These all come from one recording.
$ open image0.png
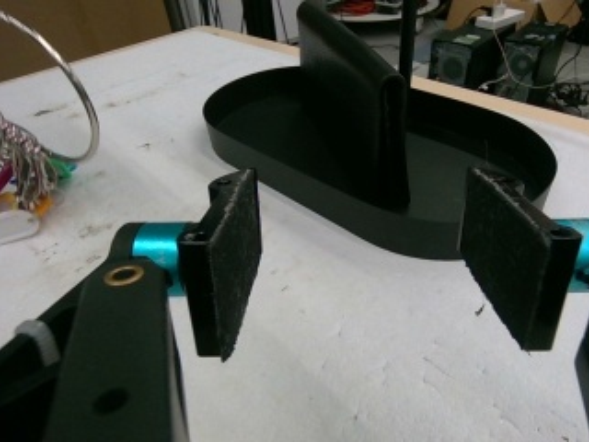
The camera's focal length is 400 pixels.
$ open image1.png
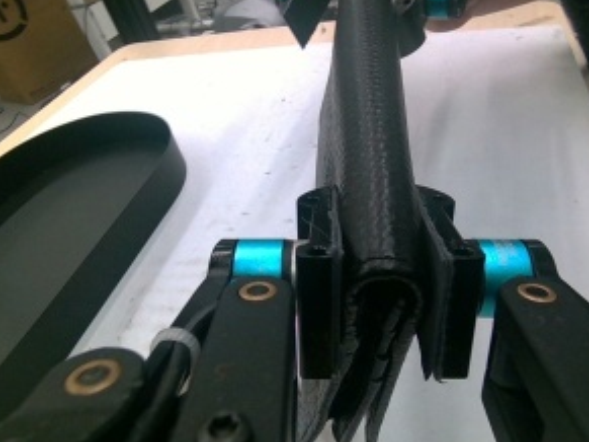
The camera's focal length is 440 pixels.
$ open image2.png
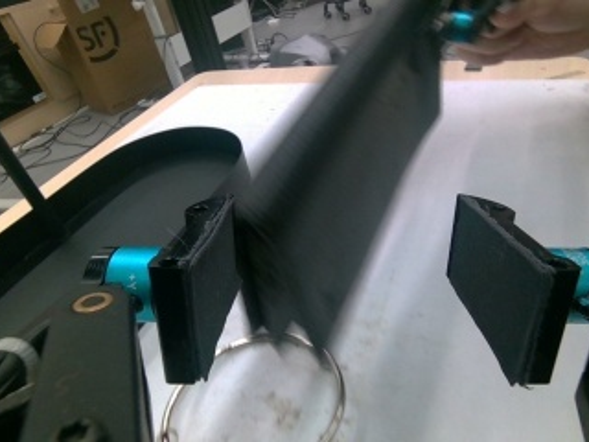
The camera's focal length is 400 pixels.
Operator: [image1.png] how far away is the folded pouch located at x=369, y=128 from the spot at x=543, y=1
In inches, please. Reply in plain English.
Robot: The estimated distance from the folded pouch located at x=369, y=128 to the spot at x=543, y=1 is 17.1 in.
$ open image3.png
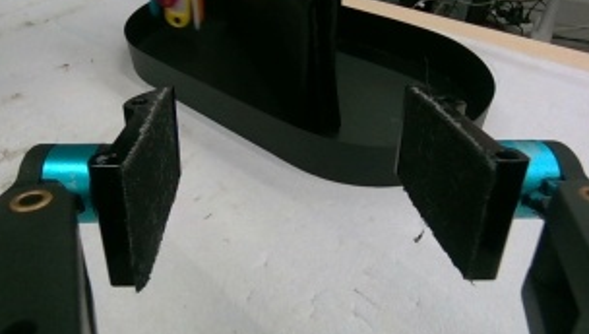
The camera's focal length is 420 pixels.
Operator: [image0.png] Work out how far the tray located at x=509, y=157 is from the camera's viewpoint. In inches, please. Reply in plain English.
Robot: The tray located at x=509, y=157 lies at roughly 11.7 in from the camera.
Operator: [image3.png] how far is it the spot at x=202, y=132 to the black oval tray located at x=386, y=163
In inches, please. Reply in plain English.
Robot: The estimated distance from the black oval tray located at x=386, y=163 to the spot at x=202, y=132 is 4.8 in.
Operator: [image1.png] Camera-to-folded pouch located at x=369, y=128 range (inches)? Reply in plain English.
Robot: The z-distance from the camera to the folded pouch located at x=369, y=128 is 4.7 in.
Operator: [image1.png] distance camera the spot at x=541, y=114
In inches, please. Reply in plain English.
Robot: From the lens, the spot at x=541, y=114 is about 11.6 in away.
